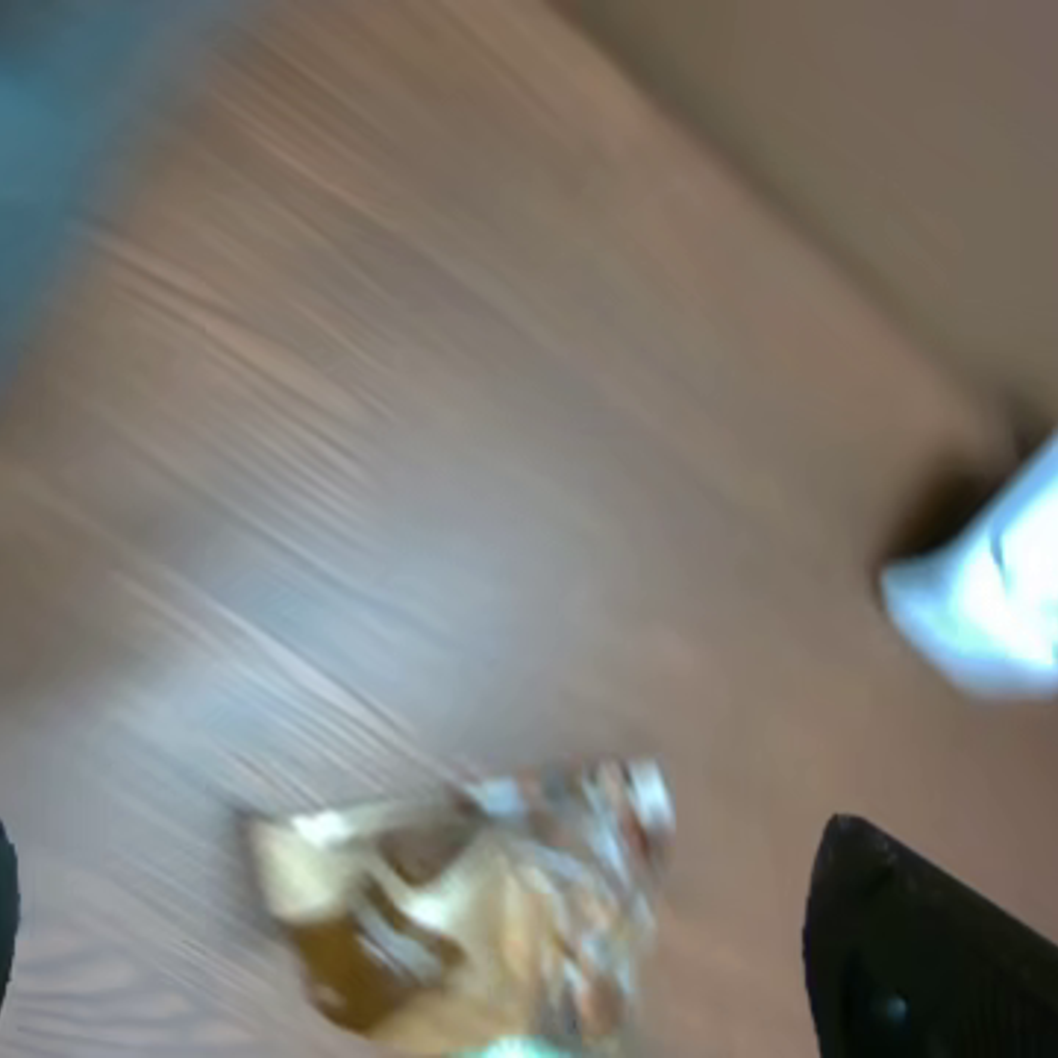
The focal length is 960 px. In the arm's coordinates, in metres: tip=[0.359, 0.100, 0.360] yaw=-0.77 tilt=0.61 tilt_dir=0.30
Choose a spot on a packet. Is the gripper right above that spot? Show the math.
Packet: at (456, 897)
Spot straight below the gripper: (141, 653)
Gap right in the picture ≈ 0.159 m
Gap up in the picture ≈ -0.124 m
Picture right, in the arm's axes = (cos(yaw), sin(yaw)) = (cos(-0.77), sin(-0.77)) = (0.718, -0.696)
Picture up, in the arm's axes = (-sin(yaw), cos(yaw)) = (0.696, 0.718)
Move = gap right × picture right + gap up × picture up = 0.159 × (0.718, -0.696) + (-0.124) × (0.696, 0.718) = (0.028, -0.200) m
Goal = tip + move = (0.359, 0.100) + (0.028, -0.200) = (0.387, -0.100) m
Length of the move = √(0.028² + (-0.200)²) = 0.202 m
Lined up (within 0.02 m)? 0.202 ≥ 0.02, so no
